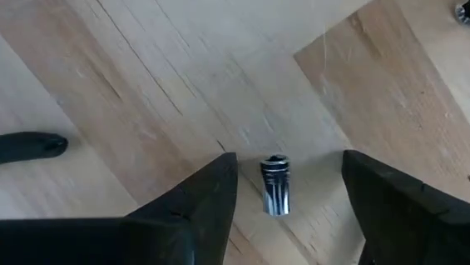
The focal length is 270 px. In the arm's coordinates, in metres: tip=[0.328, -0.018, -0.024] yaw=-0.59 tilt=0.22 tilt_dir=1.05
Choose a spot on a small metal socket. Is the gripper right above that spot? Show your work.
Small metal socket: pixel (274, 165)
Going straight down, the gripper lands at: (293, 161)
Error right in the picture ≈ -0.008 m
Error up in the picture ≈ 0.001 m
Picture right, in the arm's axes = (cos(yaw), sin(yaw)) = (cos(-0.59), sin(-0.59)) = (0.831, -0.556)
Picture up, in the arm's axes = (-sin(yaw), cos(yaw)) = (0.556, 0.831)
Move = error right · picture right + error up · picture up = -0.008 · (0.831, -0.556) + 0.001 · (0.556, 0.831) = (-0.006, 0.005) m
Target = tip + move = (0.328, -0.018) + (-0.006, 0.005) = (0.322, -0.013) m
Distance to move = √((-0.006)² + 0.005²) = 0.008 m
Lined up (within 0.02 m)? 0.008 < 0.02, so yes
